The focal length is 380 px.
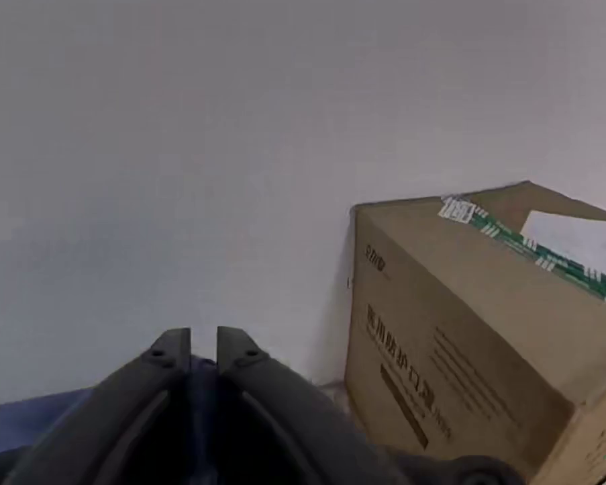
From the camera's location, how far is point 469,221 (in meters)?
0.755

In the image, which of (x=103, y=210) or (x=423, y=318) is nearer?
(x=423, y=318)

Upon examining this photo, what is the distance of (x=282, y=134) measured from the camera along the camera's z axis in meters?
0.742

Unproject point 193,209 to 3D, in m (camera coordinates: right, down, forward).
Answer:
(-0.221, -0.066, 0.750)

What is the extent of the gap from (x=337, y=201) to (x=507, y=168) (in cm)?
50.6

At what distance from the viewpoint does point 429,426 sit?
60.3cm

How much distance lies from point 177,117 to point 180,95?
0.139 ft

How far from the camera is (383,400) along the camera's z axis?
787 mm

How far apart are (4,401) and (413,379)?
104.2 cm

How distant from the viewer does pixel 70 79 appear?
0.573 meters

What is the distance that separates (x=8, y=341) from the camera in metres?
0.737

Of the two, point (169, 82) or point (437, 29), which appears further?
point (437, 29)

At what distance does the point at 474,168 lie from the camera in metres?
0.912

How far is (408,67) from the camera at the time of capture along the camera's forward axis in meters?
0.760

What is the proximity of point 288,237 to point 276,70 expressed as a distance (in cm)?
35.3

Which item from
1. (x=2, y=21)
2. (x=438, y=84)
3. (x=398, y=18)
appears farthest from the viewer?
(x=438, y=84)

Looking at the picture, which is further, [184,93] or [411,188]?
[411,188]

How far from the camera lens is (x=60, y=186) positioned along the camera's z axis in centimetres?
64.6

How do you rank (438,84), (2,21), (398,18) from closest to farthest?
(2,21), (398,18), (438,84)

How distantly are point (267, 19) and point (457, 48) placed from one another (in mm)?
452

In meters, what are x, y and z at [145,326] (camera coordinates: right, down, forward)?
(-0.355, 0.205, 0.825)

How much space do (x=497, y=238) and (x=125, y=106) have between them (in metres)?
0.745

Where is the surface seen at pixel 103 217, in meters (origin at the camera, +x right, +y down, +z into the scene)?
(-0.402, -0.042, 0.700)
